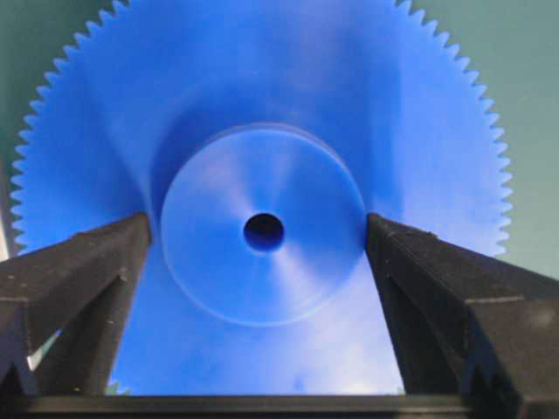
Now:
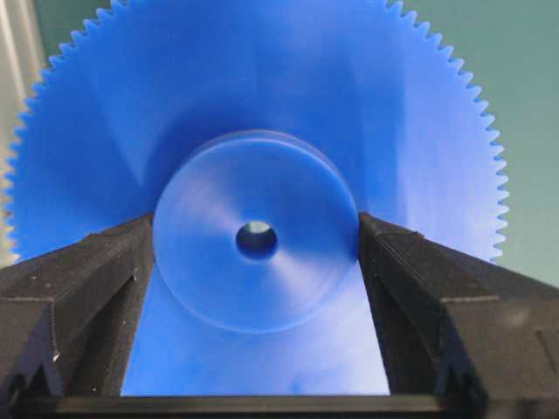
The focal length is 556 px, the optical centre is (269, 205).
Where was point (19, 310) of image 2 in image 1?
on the gripper
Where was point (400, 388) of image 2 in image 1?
on the gripper
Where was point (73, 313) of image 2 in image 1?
on the gripper
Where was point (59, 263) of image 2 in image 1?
on the gripper
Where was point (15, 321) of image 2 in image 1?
on the gripper
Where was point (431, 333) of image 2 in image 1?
on the gripper
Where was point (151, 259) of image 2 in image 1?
moved
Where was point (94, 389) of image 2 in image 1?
on the gripper
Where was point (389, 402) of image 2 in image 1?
on the gripper
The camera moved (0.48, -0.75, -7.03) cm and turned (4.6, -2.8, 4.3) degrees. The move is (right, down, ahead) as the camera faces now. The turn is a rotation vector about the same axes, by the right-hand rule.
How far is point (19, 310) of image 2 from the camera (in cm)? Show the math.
Match in image 1: it moves with the camera, so can't triangulate
Depth by eye ~ 9.3 cm
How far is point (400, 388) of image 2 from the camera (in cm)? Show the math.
Match in image 1: it moves with the camera, so can't triangulate
Depth by eye ~ 12.5 cm
